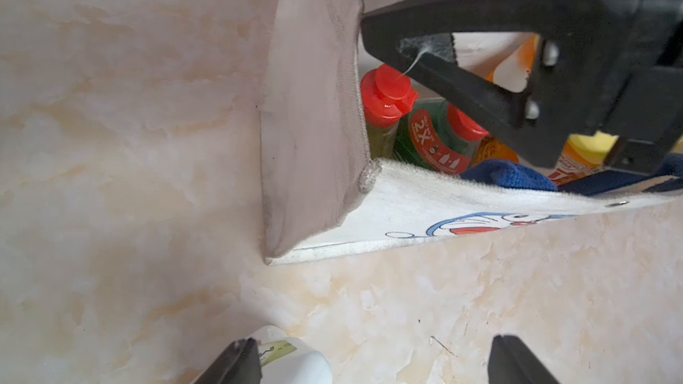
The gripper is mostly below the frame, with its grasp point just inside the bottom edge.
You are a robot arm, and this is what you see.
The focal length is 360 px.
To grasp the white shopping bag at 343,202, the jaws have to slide left.
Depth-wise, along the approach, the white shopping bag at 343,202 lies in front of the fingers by 7 centimetres.
